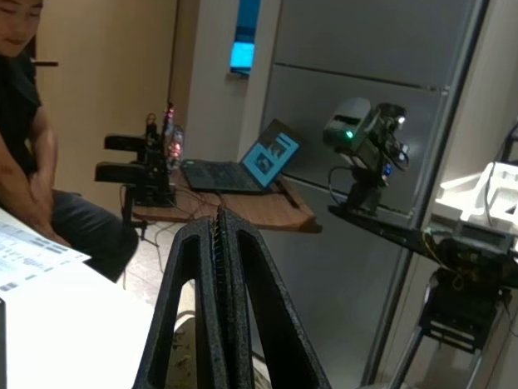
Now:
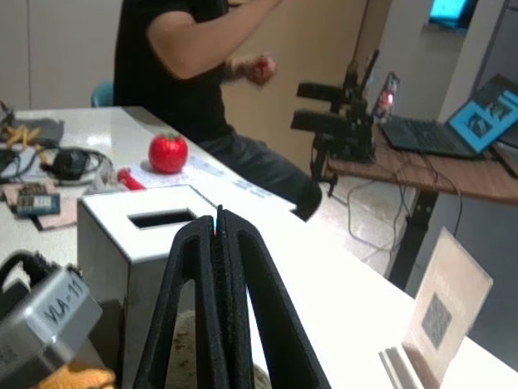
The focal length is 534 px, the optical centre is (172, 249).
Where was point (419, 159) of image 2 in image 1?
[215, 198]
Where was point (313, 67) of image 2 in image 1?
[130, 116]
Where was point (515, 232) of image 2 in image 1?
[308, 253]
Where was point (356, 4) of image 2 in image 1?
[163, 59]
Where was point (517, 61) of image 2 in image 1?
[288, 107]
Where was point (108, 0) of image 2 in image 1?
out of view
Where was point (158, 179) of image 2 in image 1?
out of view
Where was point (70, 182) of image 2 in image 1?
out of view
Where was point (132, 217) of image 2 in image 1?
out of view
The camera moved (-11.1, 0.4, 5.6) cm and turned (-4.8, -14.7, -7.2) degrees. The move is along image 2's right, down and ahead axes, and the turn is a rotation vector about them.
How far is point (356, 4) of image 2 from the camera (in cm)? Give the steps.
In image 1: (163, 59)
Lens distortion: small
Without the rotation = (163, 59) rotated by (4.8, 14.7, 7.2) degrees = (333, 8)
Parallax in x = 333 - 356 = -23 px
Pixels from centre = 333 - 172 = 161 px
Depth = (focal length · move right - pixels from centre · move ahead) / parallax = (534 · (-11.1) - 161 · 5.6) / (-23) = (-5927.4 - 901.6) / (-23) = -6829 / (-23) = 296.9 cm
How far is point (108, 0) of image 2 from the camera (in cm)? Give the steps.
In image 1: out of view, so can't triangulate
Depth by eye ≈ 224.6 cm
